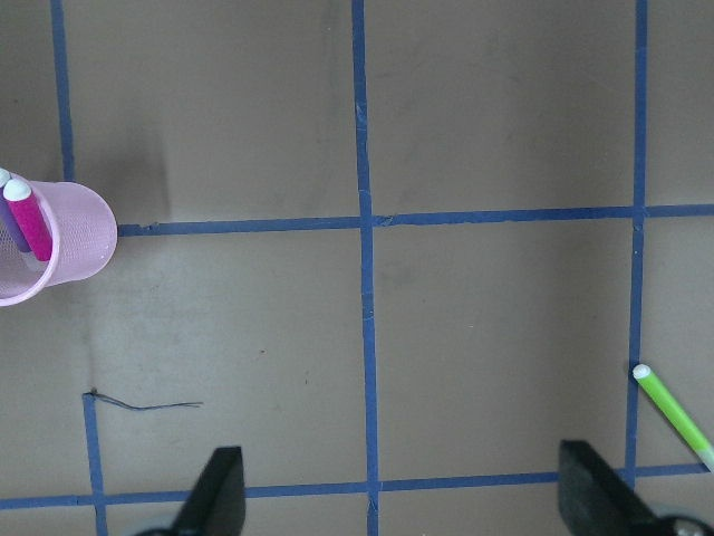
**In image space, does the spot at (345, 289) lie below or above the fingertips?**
above

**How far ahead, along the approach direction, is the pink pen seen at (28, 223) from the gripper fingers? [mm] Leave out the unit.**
191

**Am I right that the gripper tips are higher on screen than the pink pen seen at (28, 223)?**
no

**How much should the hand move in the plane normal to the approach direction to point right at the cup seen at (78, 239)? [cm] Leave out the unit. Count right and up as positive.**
(-21.2, 5.5)

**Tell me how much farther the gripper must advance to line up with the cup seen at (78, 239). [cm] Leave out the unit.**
21.4

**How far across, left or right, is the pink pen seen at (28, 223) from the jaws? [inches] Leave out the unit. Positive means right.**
-9.1

